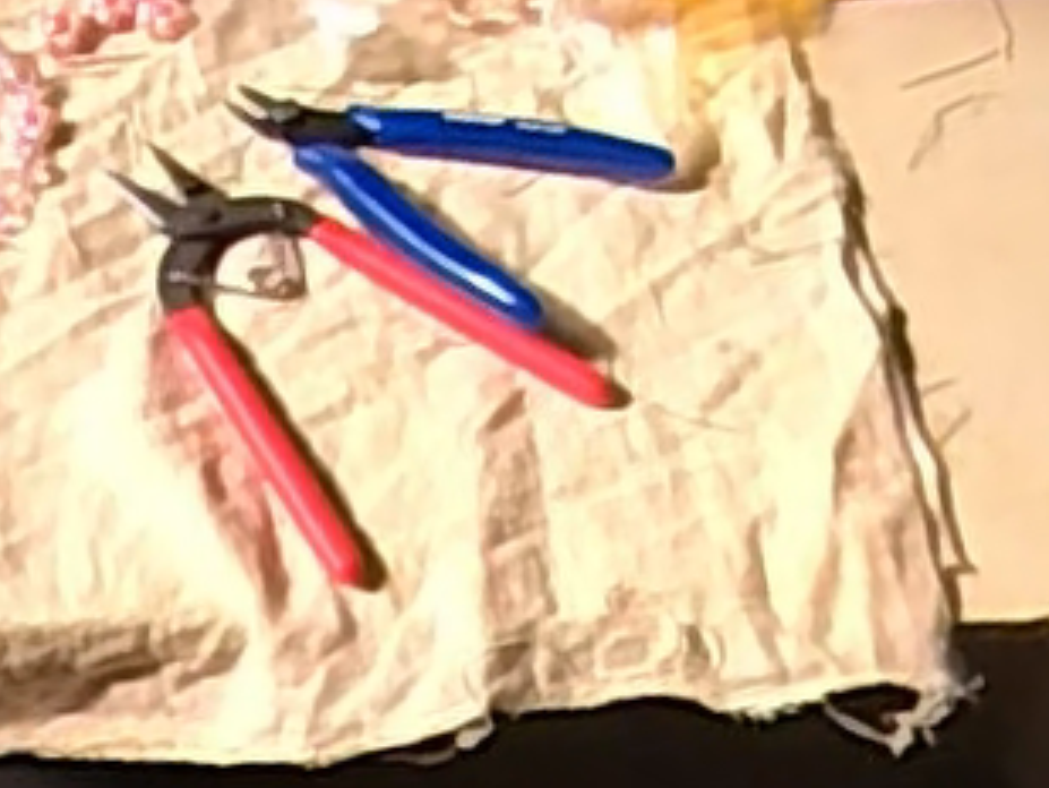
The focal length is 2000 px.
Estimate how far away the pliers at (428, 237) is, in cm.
56.0
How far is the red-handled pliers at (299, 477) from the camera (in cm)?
52.4
